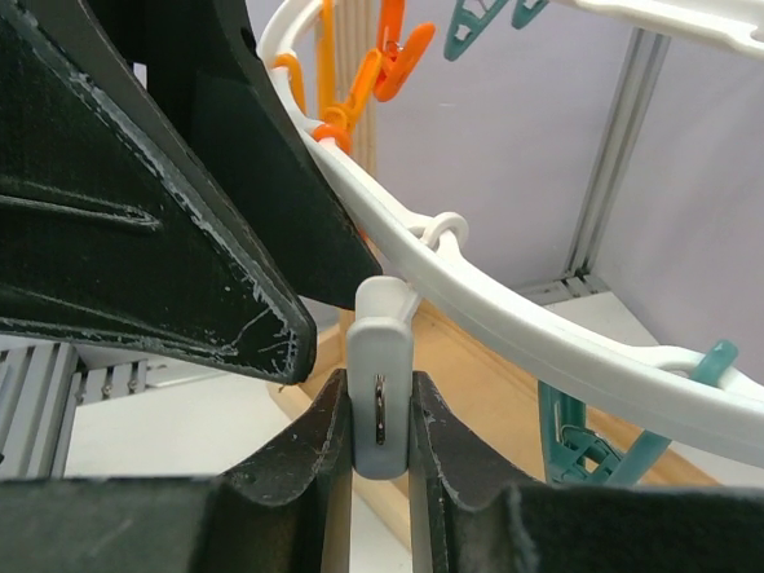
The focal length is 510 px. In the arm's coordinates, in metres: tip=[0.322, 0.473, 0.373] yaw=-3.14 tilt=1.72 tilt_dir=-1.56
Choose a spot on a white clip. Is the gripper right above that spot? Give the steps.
White clip: pixel (378, 339)
Spot straight below the gripper: (384, 383)
Gap right in the image ≈ -0.003 m
Gap up in the image ≈ -0.023 m, after correcting for the viewing angle (in raw pixels, the point is above the landing spot)
Image right, in the arm's axes = (cos(yaw), sin(yaw)) = (cos(-3.14), sin(-3.14)) = (-1.000, -0.002)
Image up, in the arm's axes = (-sin(yaw), cos(yaw)) = (0.002, -1.000)
Move = gap right · image right + gap up · image up = -0.003 · (-1.000, -0.002) + (-0.023) · (0.002, -1.000) = (0.003, 0.023) m
New position = tip + move = (0.322, 0.473) + (0.003, 0.023) = (0.325, 0.496) m
Length of the move = √(0.003² + 0.023²) = 0.023 m
Lined up (within 0.02 m)? 0.023 ≥ 0.02, so no
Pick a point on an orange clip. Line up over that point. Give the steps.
Orange clip: pixel (288, 61)
Spot straight below the gripper: (384, 383)
Gap right in the image ≈ -0.033 m
Gap up in the image ≈ 0.067 m
Image right, in the arm's axes = (cos(yaw), sin(yaw)) = (cos(-3.14), sin(-3.14)) = (-1.000, -0.002)
Image up, in the arm's axes = (-sin(yaw), cos(yaw)) = (0.002, -1.000)
Move = gap right · image right + gap up · image up = -0.033 · (-1.000, -0.002) + 0.067 · (0.002, -1.000) = (0.033, -0.067) m
New position = tip + move = (0.322, 0.473) + (0.033, -0.067) = (0.355, 0.406) m
Length of the move = √(0.033² + (-0.067)²) = 0.075 m
Lined up already (within 0.02 m)? 0.075 ≥ 0.02, so no
